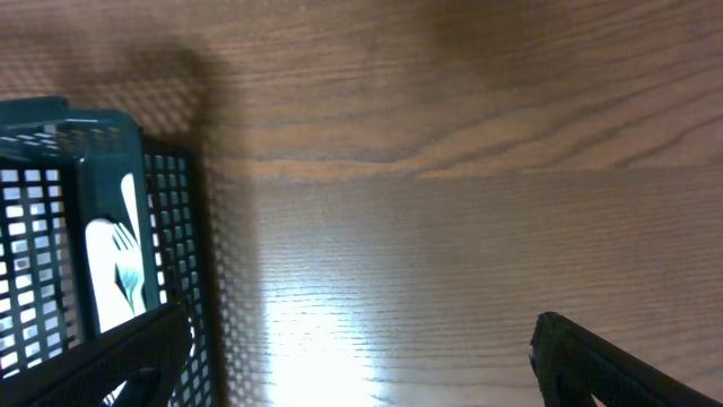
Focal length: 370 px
Input: Let me know the depth of point <144, 193>.
1: 211 millimetres
2: 51 millimetres
3: 103 millimetres
Output: 1
Input: Based on this photo, what's the distance between point <510, 163> and point <144, 193>?
1: 245 millimetres
2: 520 millimetres
3: 2337 millimetres
4: 1103 millimetres
Output: 1
Input: How far does the camera sit from point <641, 258>?
1: 835 millimetres
2: 473 millimetres
3: 268 millimetres
Output: 3
Input: Quick one: depth of point <496, 58>?
1: 130 millimetres
2: 267 millimetres
Output: 2
Input: distance camera point <623, 233>
1: 1057 millimetres
2: 532 millimetres
3: 2100 millimetres
4: 268 millimetres
Output: 4
Input: Point <440, 96> is how far from the camera?
1: 273 millimetres
2: 79 millimetres
3: 146 millimetres
Output: 1
